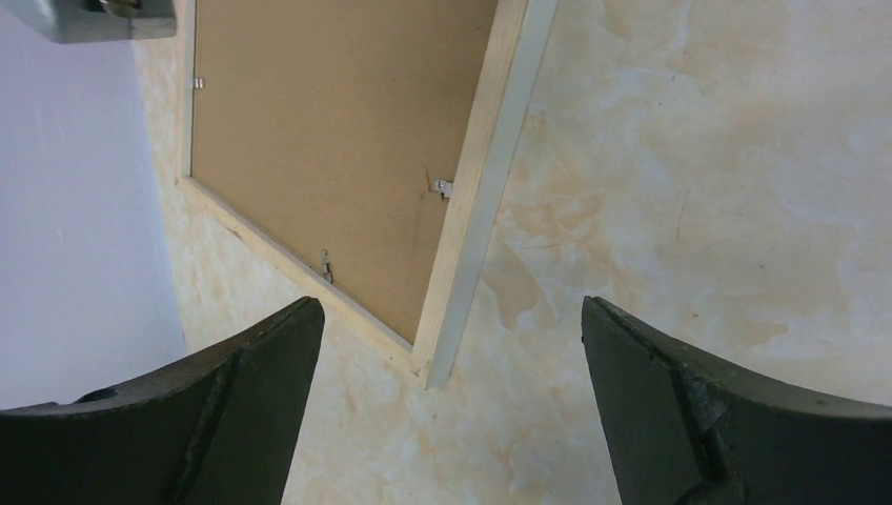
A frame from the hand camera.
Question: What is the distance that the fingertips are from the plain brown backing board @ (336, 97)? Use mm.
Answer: My estimate: 195 mm.

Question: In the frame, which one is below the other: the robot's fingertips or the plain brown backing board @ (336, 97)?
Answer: In the frame, the robot's fingertips are below the plain brown backing board @ (336, 97).

